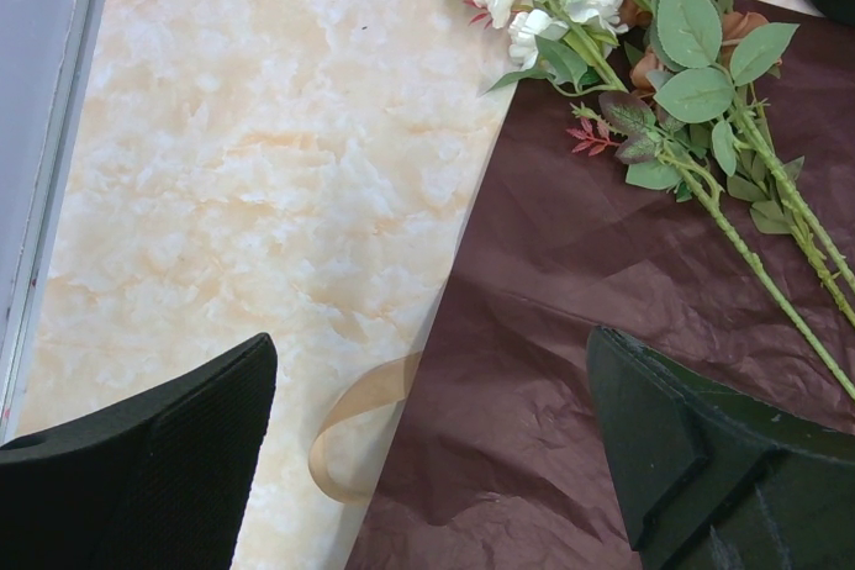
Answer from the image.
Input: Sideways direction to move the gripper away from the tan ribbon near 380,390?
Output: right
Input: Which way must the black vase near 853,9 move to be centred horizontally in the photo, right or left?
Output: left
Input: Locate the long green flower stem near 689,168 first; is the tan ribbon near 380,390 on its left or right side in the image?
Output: left
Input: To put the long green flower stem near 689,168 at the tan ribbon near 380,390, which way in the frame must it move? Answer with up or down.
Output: down
